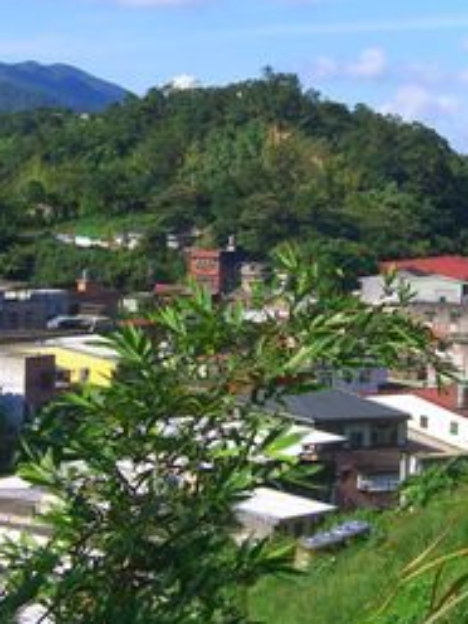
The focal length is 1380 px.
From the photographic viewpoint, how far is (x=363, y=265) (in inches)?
1746

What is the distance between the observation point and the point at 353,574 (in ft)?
44.7

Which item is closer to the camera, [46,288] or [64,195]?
[46,288]

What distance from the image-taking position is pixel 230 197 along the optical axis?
175 ft

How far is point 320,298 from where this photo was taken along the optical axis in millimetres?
2987

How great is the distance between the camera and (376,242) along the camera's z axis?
5318 cm

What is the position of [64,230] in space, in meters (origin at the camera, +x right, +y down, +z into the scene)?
(-6.63, -3.20, 54.26)

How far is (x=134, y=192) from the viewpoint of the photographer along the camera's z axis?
2222 inches

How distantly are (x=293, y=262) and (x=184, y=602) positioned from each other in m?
0.82

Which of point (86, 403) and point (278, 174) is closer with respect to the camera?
point (86, 403)

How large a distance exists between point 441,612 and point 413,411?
26024mm

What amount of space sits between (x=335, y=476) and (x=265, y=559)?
2015 centimetres

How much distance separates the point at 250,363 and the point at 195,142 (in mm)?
60465

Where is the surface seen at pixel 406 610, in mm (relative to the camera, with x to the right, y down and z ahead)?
(1350, 2333, 10795)

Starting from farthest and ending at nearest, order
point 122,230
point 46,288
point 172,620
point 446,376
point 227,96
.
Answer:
1. point 227,96
2. point 122,230
3. point 46,288
4. point 446,376
5. point 172,620

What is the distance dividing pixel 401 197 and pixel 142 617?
55127mm

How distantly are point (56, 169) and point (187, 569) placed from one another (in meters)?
58.1

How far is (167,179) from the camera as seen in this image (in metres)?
58.7

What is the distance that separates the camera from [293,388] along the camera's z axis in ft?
9.61

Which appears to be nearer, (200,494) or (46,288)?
(200,494)

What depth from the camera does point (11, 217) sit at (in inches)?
1992

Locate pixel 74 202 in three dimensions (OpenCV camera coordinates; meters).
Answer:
(-6.46, -4.43, 56.19)

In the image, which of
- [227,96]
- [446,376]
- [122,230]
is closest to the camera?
[446,376]
